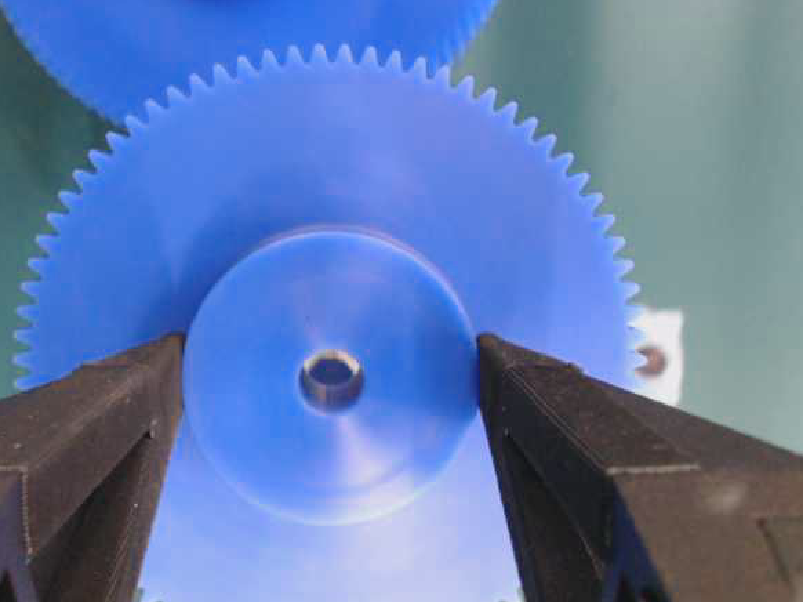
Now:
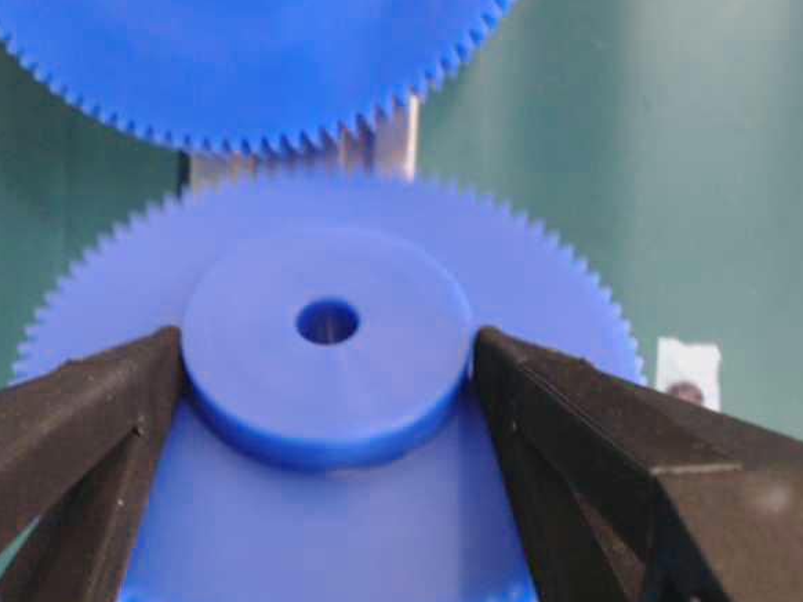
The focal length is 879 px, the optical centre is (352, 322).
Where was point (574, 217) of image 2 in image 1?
hidden
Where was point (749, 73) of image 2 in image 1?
[699, 204]
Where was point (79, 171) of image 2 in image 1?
hidden
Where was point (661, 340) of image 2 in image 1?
hidden
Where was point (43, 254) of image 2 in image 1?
hidden
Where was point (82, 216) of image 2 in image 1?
hidden
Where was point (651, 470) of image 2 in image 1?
on the gripper
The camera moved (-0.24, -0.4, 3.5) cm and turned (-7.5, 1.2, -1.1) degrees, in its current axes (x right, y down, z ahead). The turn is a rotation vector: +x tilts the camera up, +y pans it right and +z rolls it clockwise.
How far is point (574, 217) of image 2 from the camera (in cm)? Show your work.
Same point in image 1: hidden, so can't triangulate
Depth ≈ 24.0 cm
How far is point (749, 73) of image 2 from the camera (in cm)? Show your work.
Same point in image 1: (699, 204)
Lens distortion: small
With the camera's turn undone = (699, 204) rotated by (7.5, -1.2, 1.1) degrees = (690, 92)
Parallax in x = 690 - 749 = -59 px
Pixels from centre = 690 - 352 = 338 px
Depth = (focal length · move right - pixels from centre · move ahead) / parallax = (879 · (-0.24) - 338 · 3.5) / (-59) = (-210.96 - 1183) / (-59) = -1393.96 / (-59) = 23.6 cm
